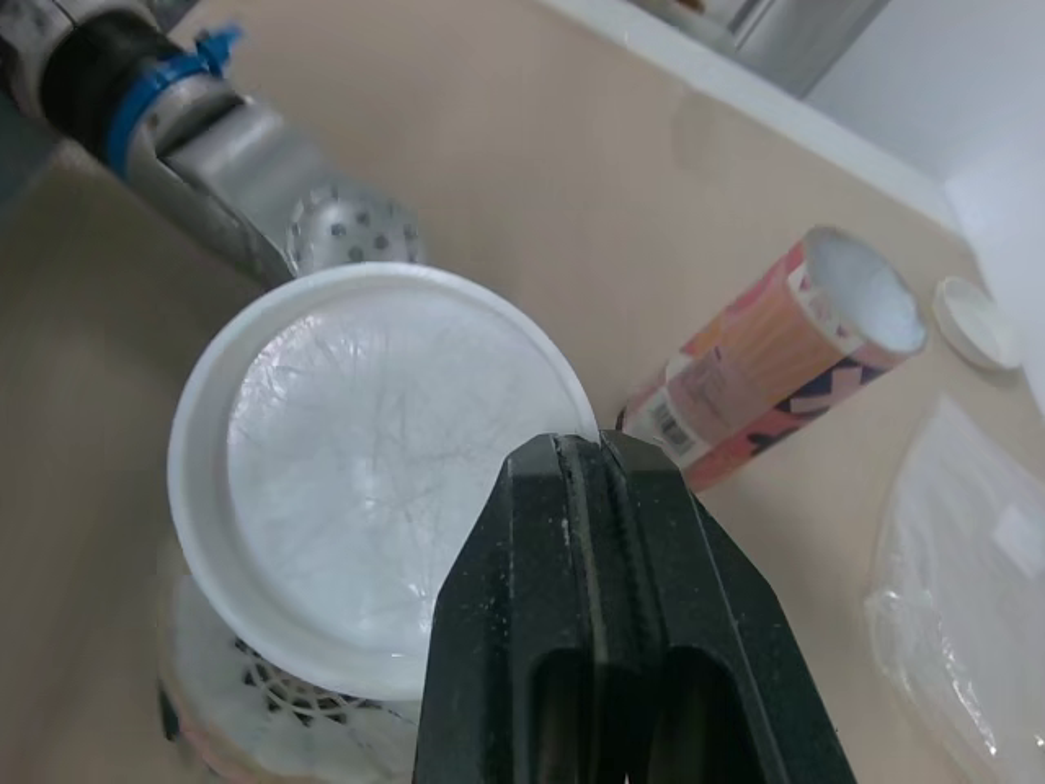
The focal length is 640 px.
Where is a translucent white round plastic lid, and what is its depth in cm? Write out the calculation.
Location: (350, 420)
Edge pixels: (237, 633), (475, 285)
Apparent size = √((475 - 237)² + (633 - 285)²) = 422 px
Real size ≈ 6.8 cm
Depth = focal length × real size / apparent size = 640 × 6.8 / 422 = 10.3 cm
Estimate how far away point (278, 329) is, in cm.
10.8
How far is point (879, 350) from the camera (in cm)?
25.3
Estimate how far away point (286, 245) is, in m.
0.24
